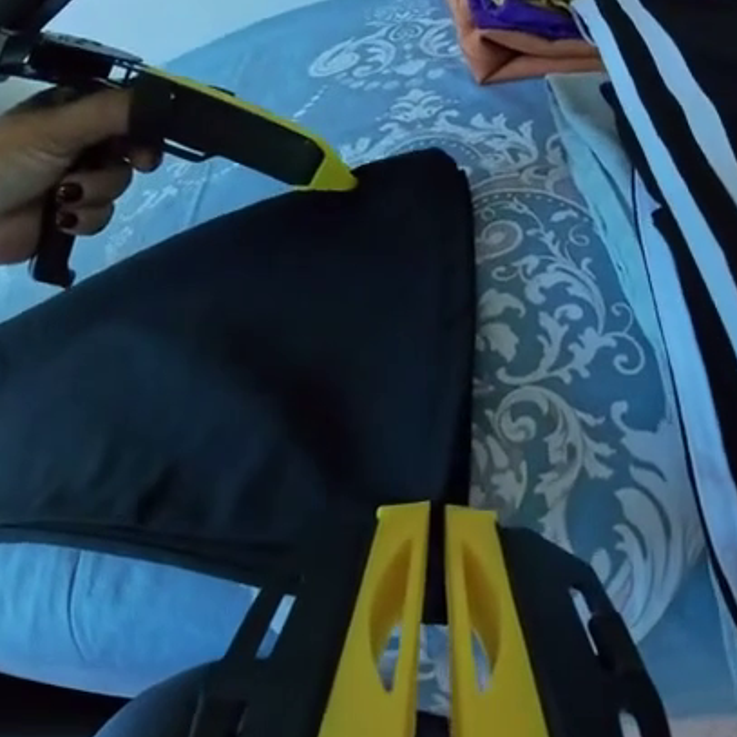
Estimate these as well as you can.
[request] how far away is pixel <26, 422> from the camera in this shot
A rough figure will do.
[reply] I'd say 49 centimetres.
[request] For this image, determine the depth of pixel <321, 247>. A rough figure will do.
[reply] Maybe 45 centimetres.
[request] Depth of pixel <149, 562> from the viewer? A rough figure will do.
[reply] Roughly 33 centimetres from the viewpoint.
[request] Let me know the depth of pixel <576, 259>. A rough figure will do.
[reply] That's 37 centimetres.
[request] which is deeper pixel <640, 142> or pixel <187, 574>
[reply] Pixel <187, 574> is deeper.
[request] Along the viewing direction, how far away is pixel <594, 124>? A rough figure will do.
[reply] The camera is 36 centimetres from pixel <594, 124>.
